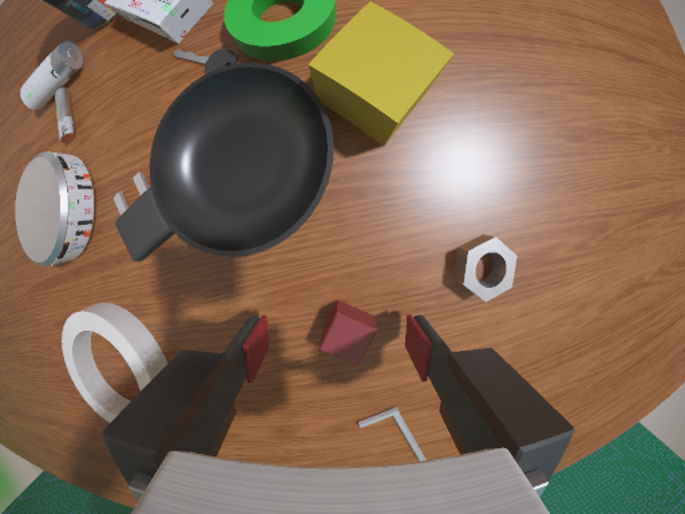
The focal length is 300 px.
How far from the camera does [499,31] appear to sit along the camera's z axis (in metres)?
0.143

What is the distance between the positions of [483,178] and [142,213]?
0.207 m

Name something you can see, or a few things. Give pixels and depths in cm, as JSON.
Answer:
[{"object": "block", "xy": [348, 332], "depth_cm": 15.1}, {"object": "bowl", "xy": [241, 159], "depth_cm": 15.6}, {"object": "nut", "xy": [498, 272], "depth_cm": 16.0}, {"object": "plug", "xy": [141, 222], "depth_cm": 15.3}, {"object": "hex key", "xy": [400, 424], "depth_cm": 18.1}]

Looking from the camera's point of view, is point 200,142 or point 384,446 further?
point 384,446

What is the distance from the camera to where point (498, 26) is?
0.465ft

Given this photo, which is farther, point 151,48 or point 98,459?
point 98,459

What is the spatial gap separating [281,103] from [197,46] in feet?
0.279

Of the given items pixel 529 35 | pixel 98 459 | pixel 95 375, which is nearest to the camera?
pixel 529 35

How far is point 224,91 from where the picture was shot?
14.3 centimetres

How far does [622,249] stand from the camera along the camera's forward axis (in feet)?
0.538

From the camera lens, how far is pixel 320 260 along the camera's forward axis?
0.554 feet

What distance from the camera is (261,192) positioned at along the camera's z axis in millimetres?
159

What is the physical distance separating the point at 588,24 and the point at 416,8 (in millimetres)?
164

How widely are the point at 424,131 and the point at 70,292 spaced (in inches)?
11.66

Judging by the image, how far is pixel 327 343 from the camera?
0.152 metres

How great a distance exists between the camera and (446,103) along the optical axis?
15.3 cm

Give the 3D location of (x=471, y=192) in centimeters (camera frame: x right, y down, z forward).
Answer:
(7.6, -3.8, 16.1)

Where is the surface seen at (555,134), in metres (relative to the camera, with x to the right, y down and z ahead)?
(0.144, -0.083, 0.153)
